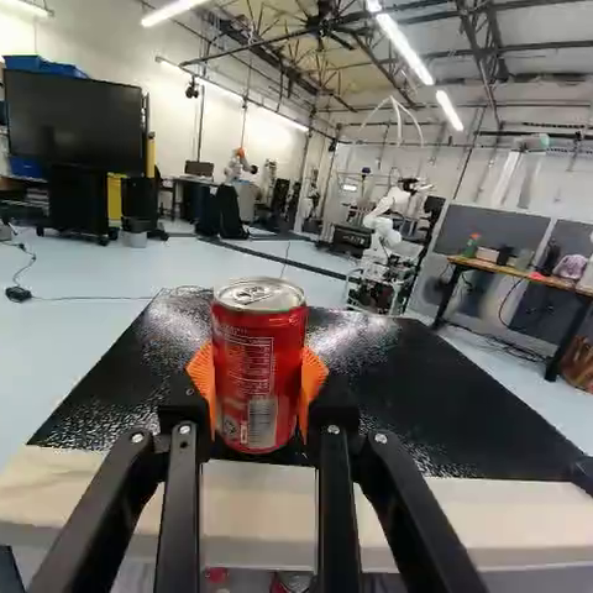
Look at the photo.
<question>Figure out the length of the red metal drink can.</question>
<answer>About 110mm</answer>
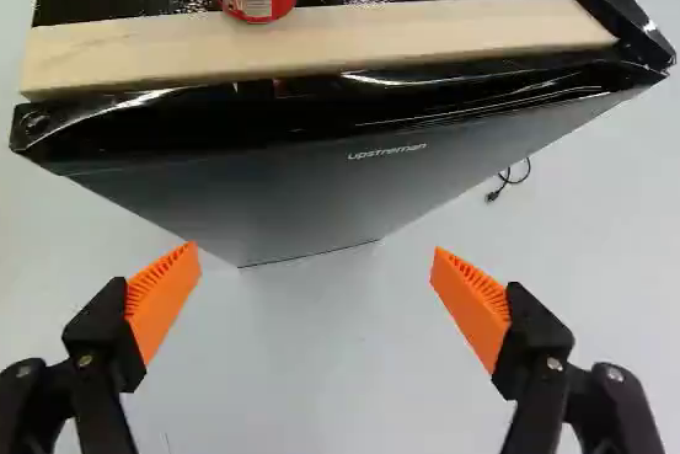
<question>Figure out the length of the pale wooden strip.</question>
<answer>About 426mm</answer>
